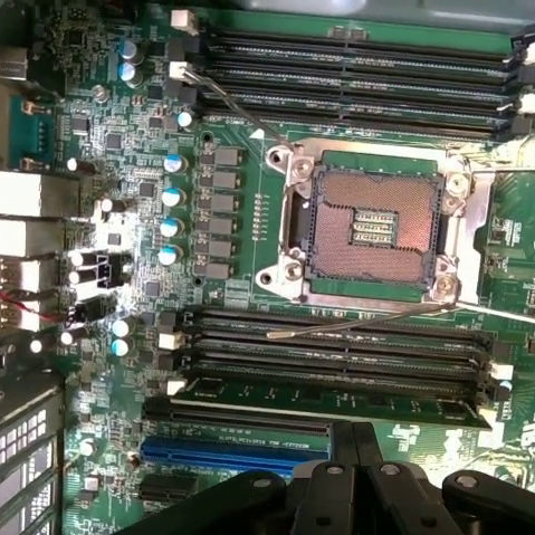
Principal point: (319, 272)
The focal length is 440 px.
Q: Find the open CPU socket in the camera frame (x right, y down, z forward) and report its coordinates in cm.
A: (2.4, -2.3, 20.4)
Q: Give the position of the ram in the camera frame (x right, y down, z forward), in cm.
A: (0.6, 5.6, 20.3)
